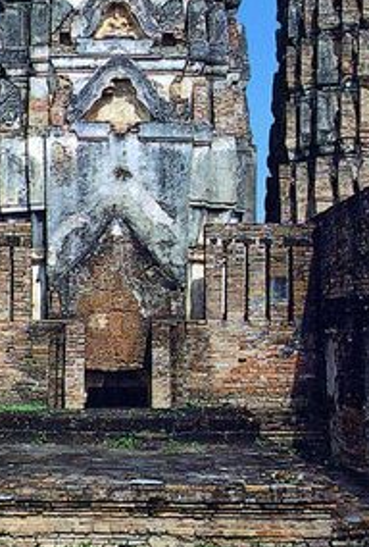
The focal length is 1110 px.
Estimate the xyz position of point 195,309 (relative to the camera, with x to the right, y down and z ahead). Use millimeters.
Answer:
(196, 671, 21154)

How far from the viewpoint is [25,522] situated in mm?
9904

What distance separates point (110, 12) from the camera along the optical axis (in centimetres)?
2274

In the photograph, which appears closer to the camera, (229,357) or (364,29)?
(229,357)

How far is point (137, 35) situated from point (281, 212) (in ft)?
35.6

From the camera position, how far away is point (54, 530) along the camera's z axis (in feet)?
32.5

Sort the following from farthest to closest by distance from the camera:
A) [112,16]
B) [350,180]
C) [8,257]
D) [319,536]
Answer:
1. [350,180]
2. [112,16]
3. [8,257]
4. [319,536]

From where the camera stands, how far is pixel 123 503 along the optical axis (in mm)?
10010

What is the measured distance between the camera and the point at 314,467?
11.8 meters

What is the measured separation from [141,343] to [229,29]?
7.67 m

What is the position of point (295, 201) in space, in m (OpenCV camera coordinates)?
(3.13, -2.05, 31.54)

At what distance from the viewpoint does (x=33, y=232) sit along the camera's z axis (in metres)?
21.6

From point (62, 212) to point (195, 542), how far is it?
39.9 feet

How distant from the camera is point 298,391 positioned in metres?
19.3

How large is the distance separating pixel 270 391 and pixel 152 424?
13.2 ft

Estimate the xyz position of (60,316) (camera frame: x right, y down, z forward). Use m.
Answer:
(-2.25, 0.79, 20.09)

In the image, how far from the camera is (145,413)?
16.2 m

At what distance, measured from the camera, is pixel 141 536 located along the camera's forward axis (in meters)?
9.87

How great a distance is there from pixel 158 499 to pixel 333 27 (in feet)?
76.4

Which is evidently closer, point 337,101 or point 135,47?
point 135,47

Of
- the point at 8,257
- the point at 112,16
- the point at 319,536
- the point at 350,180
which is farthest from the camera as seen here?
the point at 350,180

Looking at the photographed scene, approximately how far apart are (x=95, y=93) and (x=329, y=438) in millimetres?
8351

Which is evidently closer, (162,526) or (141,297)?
(162,526)
